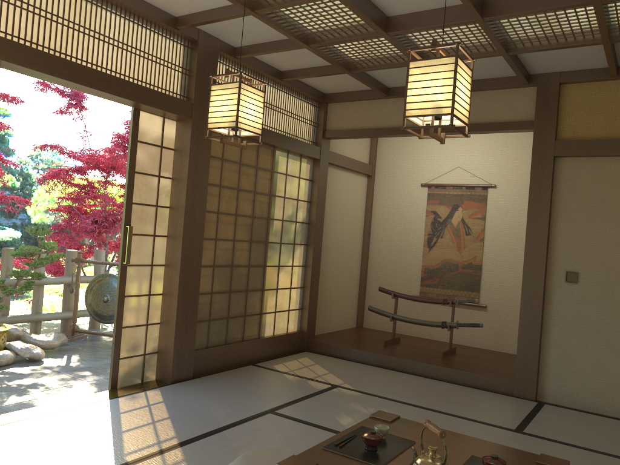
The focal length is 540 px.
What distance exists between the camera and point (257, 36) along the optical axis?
4.60 metres

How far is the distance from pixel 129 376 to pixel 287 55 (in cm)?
317

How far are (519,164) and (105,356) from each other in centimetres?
516

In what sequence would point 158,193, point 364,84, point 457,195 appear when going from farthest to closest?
point 457,195
point 364,84
point 158,193

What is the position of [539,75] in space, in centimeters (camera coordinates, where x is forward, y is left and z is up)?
(496, -212, 145)

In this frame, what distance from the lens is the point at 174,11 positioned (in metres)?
4.21

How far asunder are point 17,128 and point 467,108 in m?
9.27

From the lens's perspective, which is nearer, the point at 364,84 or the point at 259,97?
the point at 259,97

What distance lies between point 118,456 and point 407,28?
3.45m

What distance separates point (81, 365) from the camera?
5.23 metres

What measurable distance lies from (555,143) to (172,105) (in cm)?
339

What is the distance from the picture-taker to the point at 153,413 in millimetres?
3735

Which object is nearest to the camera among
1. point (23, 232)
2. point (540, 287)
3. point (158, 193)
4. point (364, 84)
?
point (158, 193)

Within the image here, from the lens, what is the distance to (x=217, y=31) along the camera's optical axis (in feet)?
14.9

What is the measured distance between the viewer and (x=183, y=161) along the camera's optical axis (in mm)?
4545

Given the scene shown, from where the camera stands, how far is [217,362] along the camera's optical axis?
16.5 ft

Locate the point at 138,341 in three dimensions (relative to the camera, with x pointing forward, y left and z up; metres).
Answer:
(4.44, 1.42, -0.90)

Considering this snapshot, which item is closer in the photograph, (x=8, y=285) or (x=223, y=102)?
(x=223, y=102)

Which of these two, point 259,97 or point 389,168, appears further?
point 389,168

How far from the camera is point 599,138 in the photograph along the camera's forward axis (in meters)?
4.74

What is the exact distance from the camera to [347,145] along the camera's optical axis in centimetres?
689

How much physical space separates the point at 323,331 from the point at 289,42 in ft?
11.7

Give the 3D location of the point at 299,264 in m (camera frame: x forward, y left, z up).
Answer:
(6.17, 0.12, -0.37)
